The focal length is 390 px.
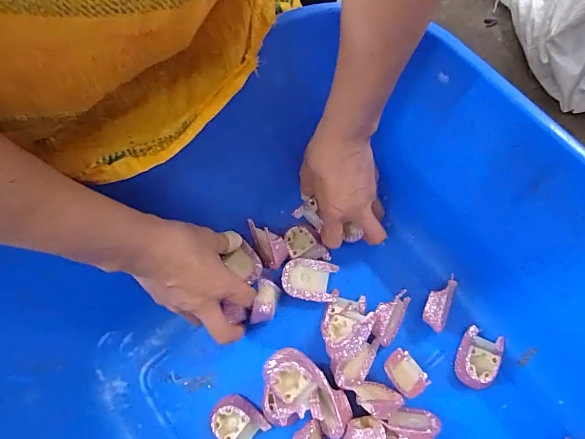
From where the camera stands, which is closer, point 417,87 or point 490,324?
point 417,87

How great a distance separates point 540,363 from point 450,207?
172 millimetres

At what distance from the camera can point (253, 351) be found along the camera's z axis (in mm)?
408

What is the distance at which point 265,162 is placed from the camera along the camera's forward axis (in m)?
0.398

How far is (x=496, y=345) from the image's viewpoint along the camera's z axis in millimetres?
352

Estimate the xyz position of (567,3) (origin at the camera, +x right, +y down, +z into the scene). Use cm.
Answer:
(60.0, -47.2, 76.9)

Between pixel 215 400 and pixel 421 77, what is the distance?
36.2cm

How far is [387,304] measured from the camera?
14.28 inches

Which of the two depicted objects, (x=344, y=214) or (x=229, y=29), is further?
(x=344, y=214)

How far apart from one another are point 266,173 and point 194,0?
188 mm

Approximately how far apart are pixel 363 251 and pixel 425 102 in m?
0.172

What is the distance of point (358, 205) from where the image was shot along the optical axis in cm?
36.1

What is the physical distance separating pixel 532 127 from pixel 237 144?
254mm

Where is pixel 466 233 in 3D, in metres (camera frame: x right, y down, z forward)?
(0.172, 0.014, 0.358)

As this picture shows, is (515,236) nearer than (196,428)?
Yes

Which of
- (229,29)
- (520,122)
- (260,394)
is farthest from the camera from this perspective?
(260,394)

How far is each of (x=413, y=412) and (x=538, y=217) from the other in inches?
8.44

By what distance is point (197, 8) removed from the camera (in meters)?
0.245

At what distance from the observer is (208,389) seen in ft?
1.317

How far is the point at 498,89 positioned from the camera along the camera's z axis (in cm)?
27.3

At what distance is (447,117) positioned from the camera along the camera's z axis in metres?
0.320

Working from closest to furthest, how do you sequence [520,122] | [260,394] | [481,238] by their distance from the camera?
[520,122] → [481,238] → [260,394]

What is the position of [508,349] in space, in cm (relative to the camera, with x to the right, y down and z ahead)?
(21.3, 12.9, 34.9)
